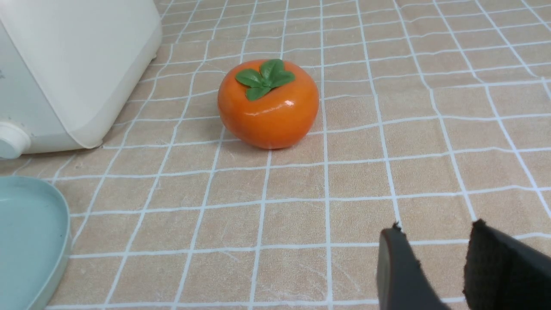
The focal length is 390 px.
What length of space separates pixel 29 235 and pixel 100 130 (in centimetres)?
10.6

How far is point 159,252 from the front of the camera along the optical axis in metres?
0.282

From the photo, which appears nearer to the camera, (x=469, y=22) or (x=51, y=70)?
(x=51, y=70)

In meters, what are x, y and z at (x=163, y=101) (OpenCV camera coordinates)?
(-0.133, -0.067, 0.434)

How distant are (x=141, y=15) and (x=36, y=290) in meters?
0.303

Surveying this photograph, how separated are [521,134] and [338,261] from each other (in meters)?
0.184

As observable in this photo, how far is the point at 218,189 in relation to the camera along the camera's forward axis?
31.8 centimetres

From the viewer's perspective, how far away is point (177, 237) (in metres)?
0.290

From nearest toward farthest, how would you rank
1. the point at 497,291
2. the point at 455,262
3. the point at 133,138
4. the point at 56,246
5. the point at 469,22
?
1. the point at 497,291
2. the point at 455,262
3. the point at 56,246
4. the point at 133,138
5. the point at 469,22

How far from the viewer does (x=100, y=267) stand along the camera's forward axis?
0.281 m

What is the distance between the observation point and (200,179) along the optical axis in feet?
1.088

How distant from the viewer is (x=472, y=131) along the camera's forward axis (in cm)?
32.1

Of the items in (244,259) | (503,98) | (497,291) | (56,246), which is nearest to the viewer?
(497,291)

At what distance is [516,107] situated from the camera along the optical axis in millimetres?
334

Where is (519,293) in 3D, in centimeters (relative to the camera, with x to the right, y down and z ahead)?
(5.0, 2.8, 8.4)

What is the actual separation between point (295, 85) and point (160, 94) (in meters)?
0.202

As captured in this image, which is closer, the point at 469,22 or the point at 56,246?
the point at 56,246

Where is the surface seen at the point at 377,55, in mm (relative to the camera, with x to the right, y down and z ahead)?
(104, -119, 434)

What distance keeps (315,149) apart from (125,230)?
0.166 metres

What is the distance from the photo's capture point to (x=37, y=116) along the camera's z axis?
32.4cm

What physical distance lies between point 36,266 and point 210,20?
1.349 feet

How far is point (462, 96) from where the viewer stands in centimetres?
35.5

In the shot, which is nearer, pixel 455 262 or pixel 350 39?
pixel 455 262
